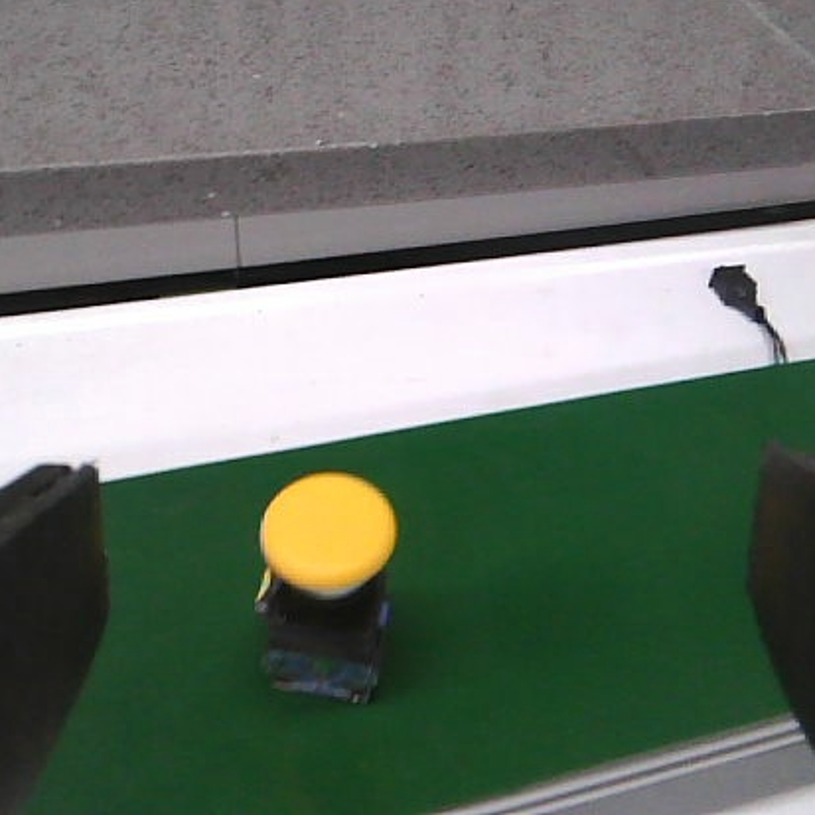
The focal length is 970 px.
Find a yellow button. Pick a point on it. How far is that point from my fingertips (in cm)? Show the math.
Where the fingertips would meet: at (424, 578), depth ≈ 11.6 cm
Yellow button: at (328, 529), depth ≈ 28.6 cm
Ahead = object depth − fingertip depth = 28.6 − 11.6 = 17.0 cm
Right of the fingertips ≈ -2.9 cm
Down from the fingertips ≈ 3.4 cm
Total distance = √(ahead² + right² + down²) = √(17.0² + (-2.9)² + 3.4²) = 17.6 cm
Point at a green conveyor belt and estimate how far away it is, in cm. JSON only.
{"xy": [573, 632], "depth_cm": 34.2}
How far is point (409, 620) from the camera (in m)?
0.341
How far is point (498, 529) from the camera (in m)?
0.372
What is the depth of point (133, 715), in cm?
31.1
